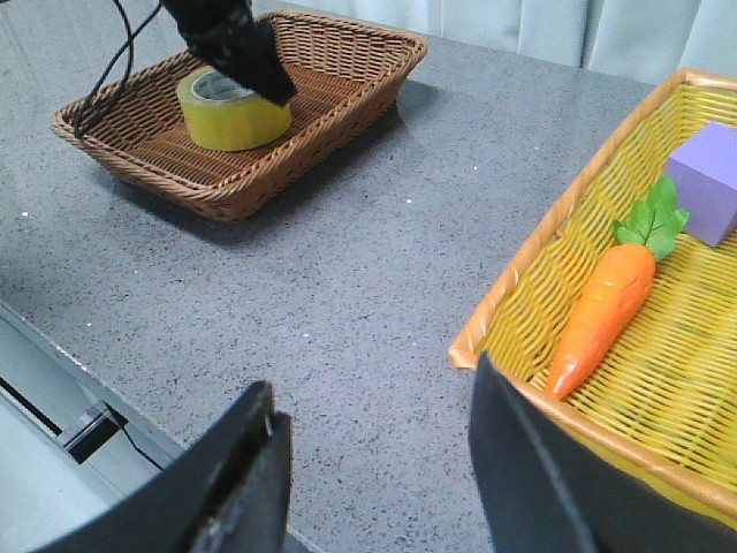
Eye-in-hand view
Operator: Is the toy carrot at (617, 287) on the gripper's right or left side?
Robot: Right
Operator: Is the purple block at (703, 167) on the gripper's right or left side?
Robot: Right
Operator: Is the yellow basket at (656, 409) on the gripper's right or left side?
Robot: Right
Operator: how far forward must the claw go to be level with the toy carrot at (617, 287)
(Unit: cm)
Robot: Approx. 25 cm
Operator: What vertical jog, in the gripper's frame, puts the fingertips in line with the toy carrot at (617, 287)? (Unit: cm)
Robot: 8 cm down
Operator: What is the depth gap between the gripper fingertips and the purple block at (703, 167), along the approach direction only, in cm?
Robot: Approx. 32 cm
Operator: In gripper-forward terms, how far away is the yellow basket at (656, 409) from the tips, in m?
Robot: Approx. 0.20 m
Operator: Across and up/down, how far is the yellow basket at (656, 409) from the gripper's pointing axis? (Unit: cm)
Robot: 17 cm right; 14 cm down
